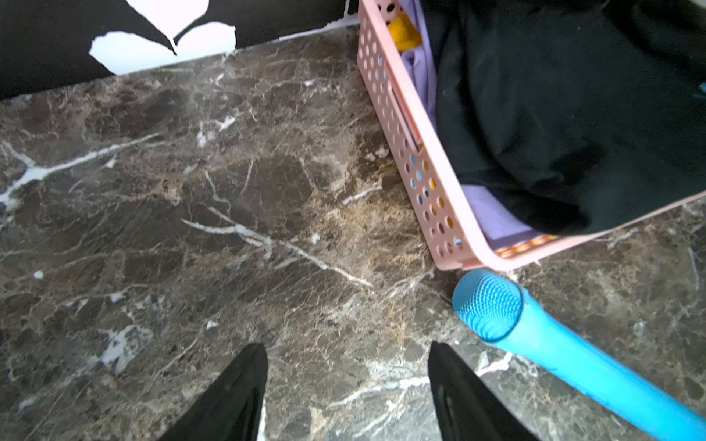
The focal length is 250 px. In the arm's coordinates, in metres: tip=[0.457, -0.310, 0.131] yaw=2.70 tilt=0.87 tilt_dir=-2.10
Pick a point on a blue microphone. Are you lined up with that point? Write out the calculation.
Blue microphone: at (496, 307)
Spot straight below the gripper: (332, 338)
Offset right in the image ≈ 0.112 m
Offset up in the image ≈ 0.021 m
Image right, in the arm's axes = (cos(yaw), sin(yaw)) = (cos(2.70), sin(2.70)) = (-0.904, 0.427)
Image up, in the arm's axes = (-sin(yaw), cos(yaw)) = (-0.427, -0.904)
Move = offset right × image right + offset up × image up = 0.112 × (-0.904, 0.427) + 0.021 × (-0.427, -0.904) = (-0.110, 0.029) m
Target = tip + move = (0.457, -0.310) + (-0.110, 0.029) = (0.347, -0.281) m
Length of the move = √((-0.110)² + 0.029²) = 0.114 m
Lined up (within 0.02 m)? 0.114 ≥ 0.02, so no
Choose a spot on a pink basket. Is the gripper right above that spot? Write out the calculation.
Pink basket: at (430, 203)
Spot straight below the gripper: (332, 338)
Offset right in the image ≈ 0.074 m
Offset up in the image ≈ 0.094 m
Image right, in the arm's axes = (cos(yaw), sin(yaw)) = (cos(2.70), sin(2.70)) = (-0.904, 0.427)
Image up, in the arm's axes = (-sin(yaw), cos(yaw)) = (-0.427, -0.904)
Move = offset right × image right + offset up × image up = 0.074 × (-0.904, 0.427) + 0.094 × (-0.427, -0.904) = (-0.107, -0.053) m
Target = tip + move = (0.457, -0.310) + (-0.107, -0.053) = (0.350, -0.363) m
Length of the move = √((-0.107)² + (-0.053)²) = 0.119 m
Lined up (within 0.02 m)? 0.119 ≥ 0.02, so no
